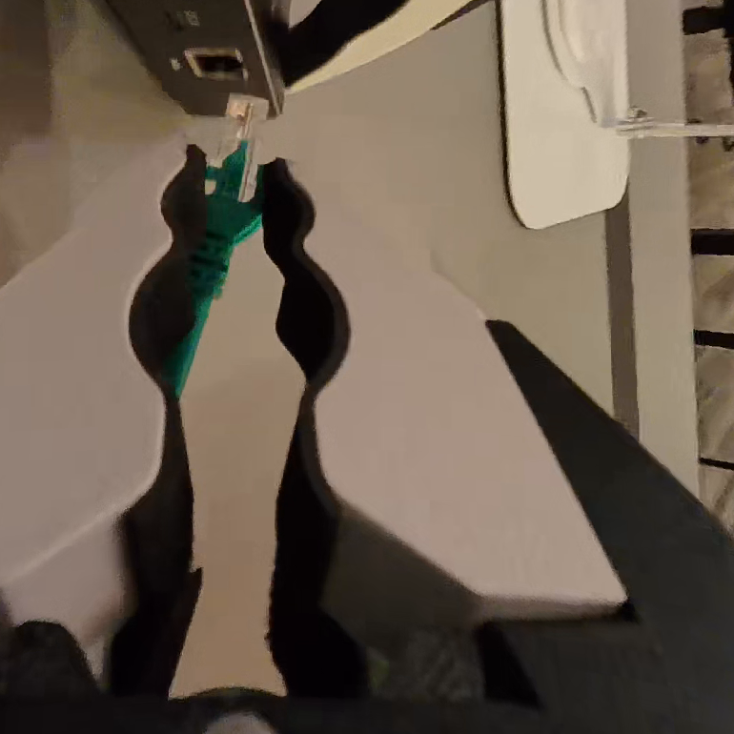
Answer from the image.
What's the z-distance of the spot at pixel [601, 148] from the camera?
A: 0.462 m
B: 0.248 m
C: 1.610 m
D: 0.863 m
A
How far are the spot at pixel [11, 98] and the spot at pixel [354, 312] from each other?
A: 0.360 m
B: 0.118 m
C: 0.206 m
B
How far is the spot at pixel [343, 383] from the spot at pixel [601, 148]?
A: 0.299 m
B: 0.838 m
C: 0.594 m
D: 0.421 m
D
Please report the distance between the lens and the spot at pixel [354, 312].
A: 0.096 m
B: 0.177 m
A
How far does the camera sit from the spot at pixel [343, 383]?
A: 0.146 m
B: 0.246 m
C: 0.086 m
C
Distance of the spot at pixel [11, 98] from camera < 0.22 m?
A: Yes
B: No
A
